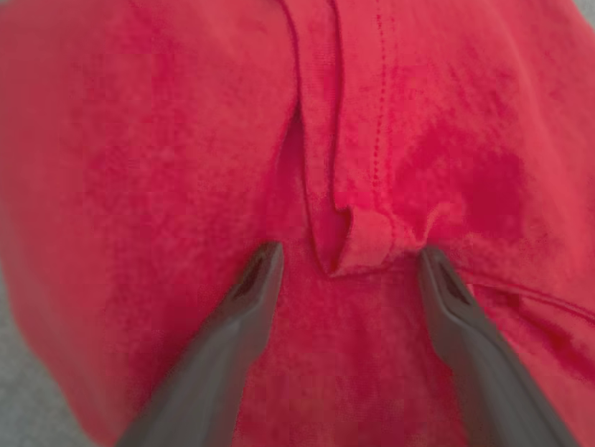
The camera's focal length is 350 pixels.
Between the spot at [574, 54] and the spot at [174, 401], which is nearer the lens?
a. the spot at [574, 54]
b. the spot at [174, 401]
b. the spot at [174, 401]

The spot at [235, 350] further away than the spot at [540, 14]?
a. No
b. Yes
a. No

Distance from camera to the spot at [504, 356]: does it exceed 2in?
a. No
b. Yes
b. Yes

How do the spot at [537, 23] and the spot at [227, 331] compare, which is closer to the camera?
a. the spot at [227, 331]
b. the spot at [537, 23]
a. the spot at [227, 331]

